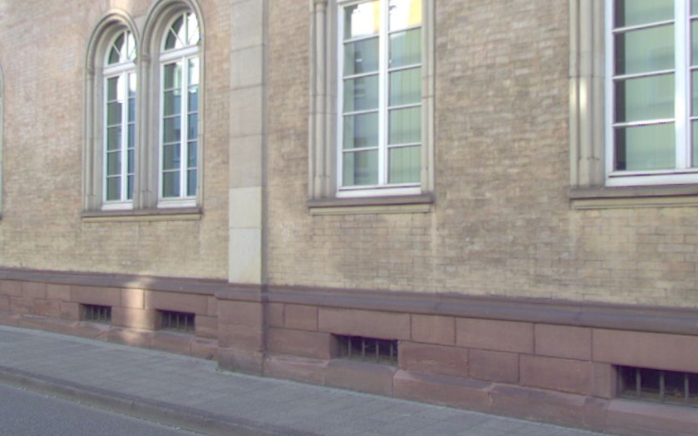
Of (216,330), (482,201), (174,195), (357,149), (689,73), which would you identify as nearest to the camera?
(689,73)

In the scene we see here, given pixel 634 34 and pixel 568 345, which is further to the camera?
pixel 634 34

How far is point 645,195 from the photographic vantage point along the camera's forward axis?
6.17 m

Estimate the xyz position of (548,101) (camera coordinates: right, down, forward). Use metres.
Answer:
(1.59, -0.90, 6.70)

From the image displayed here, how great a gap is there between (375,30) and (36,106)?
655cm

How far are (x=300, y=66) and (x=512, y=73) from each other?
2484 millimetres

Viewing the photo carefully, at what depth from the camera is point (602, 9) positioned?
258 inches

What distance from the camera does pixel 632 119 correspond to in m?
6.47

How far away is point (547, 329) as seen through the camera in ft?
21.7

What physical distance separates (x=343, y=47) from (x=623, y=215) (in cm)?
346

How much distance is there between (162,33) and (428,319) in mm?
5880

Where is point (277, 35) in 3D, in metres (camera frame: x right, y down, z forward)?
(-0.77, -1.90, 8.78)

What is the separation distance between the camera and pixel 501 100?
22.9ft

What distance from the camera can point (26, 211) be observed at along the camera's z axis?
1297 cm

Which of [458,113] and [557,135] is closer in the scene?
[557,135]

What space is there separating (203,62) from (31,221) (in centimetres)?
465

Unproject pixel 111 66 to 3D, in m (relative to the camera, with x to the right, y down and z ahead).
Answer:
(-3.46, -2.15, 11.83)

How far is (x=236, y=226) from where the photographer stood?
9.00m

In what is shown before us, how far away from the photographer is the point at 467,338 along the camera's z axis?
7.10m

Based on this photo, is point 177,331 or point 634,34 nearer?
point 634,34

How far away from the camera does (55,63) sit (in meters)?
12.4

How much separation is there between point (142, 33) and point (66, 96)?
206cm

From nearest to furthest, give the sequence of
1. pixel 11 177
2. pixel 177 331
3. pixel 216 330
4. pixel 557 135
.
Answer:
pixel 557 135 → pixel 216 330 → pixel 177 331 → pixel 11 177
